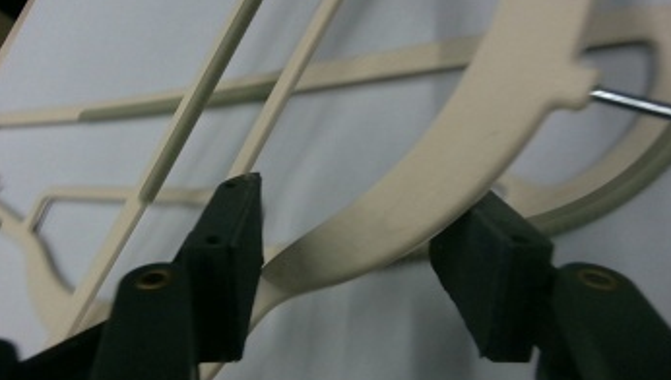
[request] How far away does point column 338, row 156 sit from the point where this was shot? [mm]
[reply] approximately 156 millimeters
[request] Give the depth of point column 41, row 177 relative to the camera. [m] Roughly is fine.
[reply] approximately 0.24 meters
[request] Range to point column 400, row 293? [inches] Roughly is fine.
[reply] approximately 5 inches
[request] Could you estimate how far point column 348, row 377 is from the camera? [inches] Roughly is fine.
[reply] approximately 5 inches
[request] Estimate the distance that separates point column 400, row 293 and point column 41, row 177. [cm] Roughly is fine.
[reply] approximately 23 centimeters
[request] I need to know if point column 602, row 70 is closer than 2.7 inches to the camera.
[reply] no
